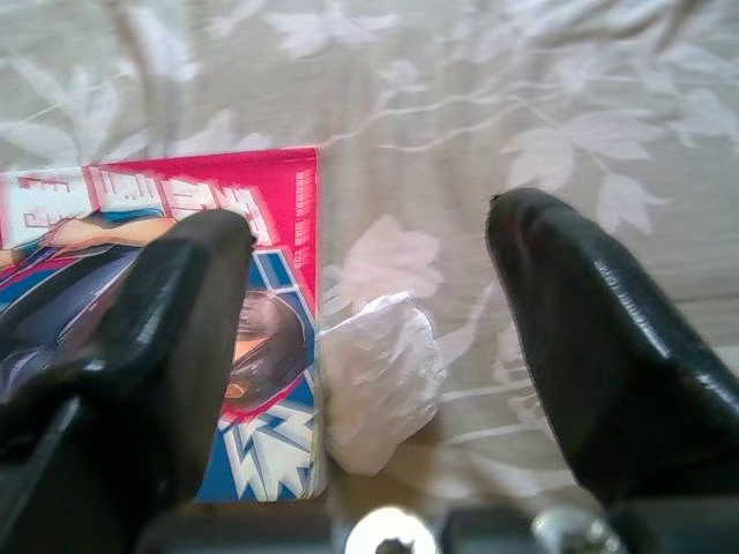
**Question:** How much extra depth does the small crumpled white wrapper at x=379, y=381 have over the surface at x=229, y=345?
**Answer:** 8.1 centimeters

**Question:** What distance is the surface at x=340, y=84 from the camera at?
**Answer:** 23.4 centimeters

**Question:** Given the surface at x=313, y=428 and the surface at x=90, y=55, return the one closer to the camera.
**Answer:** The surface at x=313, y=428

